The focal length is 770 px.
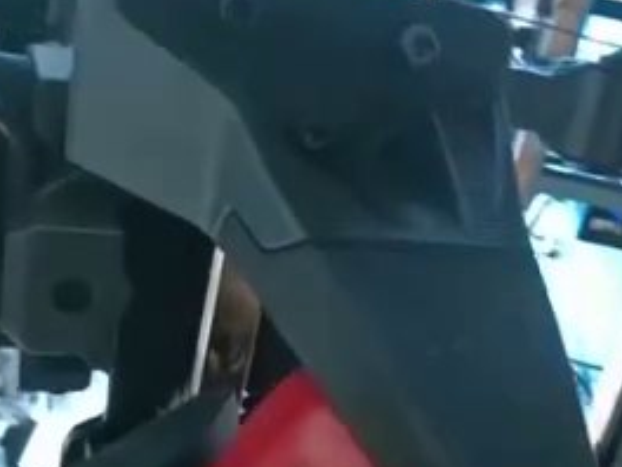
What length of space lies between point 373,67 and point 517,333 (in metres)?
0.044

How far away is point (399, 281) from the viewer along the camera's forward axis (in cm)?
7.2

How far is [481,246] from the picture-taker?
81 millimetres

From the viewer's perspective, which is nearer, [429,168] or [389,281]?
[389,281]

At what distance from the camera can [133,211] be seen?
0.129 metres

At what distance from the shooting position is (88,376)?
143 millimetres

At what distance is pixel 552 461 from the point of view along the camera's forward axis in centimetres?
6.0

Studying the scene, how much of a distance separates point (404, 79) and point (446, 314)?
42mm

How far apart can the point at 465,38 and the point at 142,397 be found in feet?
0.266

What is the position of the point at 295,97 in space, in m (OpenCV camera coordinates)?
(-0.002, -0.017, 0.098)

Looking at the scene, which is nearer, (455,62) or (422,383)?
(422,383)

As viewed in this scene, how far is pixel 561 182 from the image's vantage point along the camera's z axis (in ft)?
6.062

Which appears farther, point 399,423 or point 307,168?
point 307,168

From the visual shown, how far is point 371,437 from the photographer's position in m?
0.064

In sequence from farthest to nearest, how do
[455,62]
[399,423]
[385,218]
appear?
1. [455,62]
2. [385,218]
3. [399,423]

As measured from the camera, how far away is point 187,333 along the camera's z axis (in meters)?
0.133

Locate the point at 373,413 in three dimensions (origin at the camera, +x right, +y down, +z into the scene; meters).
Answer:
(0.005, 0.015, 0.064)

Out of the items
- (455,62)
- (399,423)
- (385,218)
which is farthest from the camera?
(455,62)

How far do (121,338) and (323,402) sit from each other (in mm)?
71

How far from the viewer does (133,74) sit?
0.091 meters

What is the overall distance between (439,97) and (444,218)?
24 millimetres

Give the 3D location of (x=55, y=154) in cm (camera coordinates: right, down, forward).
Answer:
(-4.1, -1.2, 12.9)

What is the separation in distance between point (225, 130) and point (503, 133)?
39 millimetres
